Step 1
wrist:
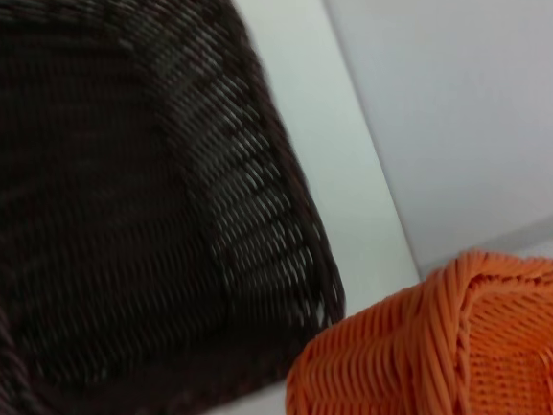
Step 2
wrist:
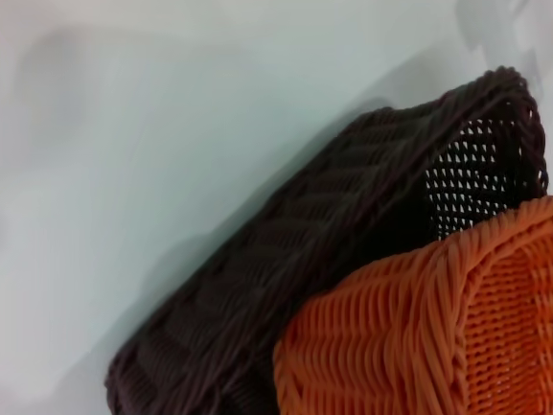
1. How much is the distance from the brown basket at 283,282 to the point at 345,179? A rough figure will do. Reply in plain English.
Straight line: 3 inches.
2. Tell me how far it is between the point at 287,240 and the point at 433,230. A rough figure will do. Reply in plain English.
Just about 7 inches.
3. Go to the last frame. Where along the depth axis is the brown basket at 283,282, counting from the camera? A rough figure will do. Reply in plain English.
The camera is 9 inches from the brown basket at 283,282.
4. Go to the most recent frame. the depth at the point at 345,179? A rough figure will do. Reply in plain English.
Roughly 11 inches.
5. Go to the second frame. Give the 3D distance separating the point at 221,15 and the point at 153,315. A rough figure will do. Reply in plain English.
They're about 6 inches apart.
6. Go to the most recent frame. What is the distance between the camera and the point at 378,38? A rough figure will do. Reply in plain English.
Roughly 15 inches from the viewpoint.
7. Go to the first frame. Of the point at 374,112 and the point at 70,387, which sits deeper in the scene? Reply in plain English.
That's the point at 374,112.
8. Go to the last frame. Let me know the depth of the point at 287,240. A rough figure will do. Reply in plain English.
The camera is 11 inches from the point at 287,240.
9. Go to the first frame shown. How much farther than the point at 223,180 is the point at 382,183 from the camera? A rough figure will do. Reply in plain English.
By about 6 inches.
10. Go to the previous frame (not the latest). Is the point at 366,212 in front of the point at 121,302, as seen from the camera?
no
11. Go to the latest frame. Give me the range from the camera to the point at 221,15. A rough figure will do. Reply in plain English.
11 inches from the camera.
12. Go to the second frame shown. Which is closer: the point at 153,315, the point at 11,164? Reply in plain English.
The point at 11,164 is in front.
